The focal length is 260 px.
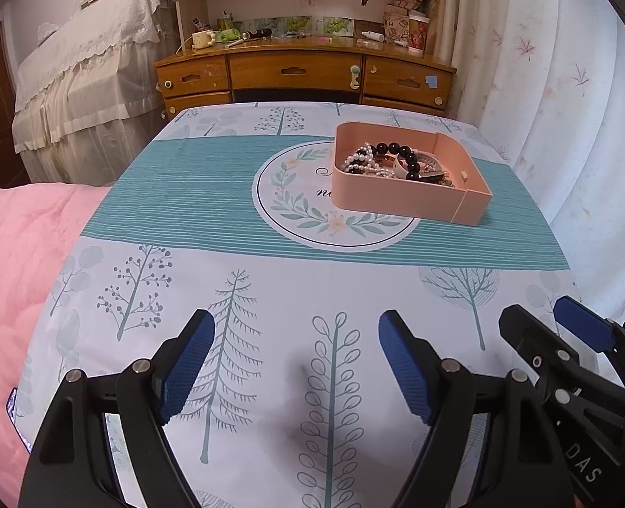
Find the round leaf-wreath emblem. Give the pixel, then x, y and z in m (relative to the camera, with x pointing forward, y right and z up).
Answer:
(288,202), at (0.280, -0.026, 0.056)

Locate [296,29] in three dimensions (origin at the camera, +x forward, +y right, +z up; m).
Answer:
(0.990, -0.064, 1.164)

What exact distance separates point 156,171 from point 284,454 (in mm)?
380

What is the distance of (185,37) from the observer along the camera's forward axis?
2.655 ft

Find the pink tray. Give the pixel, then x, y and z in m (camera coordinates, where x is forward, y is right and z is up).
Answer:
(402,198), at (0.251, 0.093, 0.056)

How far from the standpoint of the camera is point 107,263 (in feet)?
0.73

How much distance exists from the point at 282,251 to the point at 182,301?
0.10 m

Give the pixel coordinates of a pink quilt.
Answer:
[7, 291]

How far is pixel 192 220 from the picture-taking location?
263mm

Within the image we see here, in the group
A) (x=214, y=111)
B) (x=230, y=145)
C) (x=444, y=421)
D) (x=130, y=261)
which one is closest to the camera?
(x=444, y=421)

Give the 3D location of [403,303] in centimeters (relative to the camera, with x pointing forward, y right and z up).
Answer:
(20.9, 7.7, -4.2)

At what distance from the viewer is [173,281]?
0.707 feet

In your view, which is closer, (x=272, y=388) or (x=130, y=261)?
(x=272, y=388)

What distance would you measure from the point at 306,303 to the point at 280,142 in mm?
260

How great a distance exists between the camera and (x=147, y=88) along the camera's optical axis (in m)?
0.82

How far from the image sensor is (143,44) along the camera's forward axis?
0.68 metres

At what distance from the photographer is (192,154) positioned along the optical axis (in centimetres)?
34.4

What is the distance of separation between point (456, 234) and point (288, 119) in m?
0.33

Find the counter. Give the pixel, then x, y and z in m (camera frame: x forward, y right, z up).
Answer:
(347, 287), at (0.218, 0.030, -0.028)

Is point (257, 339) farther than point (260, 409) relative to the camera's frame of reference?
Yes

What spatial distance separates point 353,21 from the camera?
3.022 ft
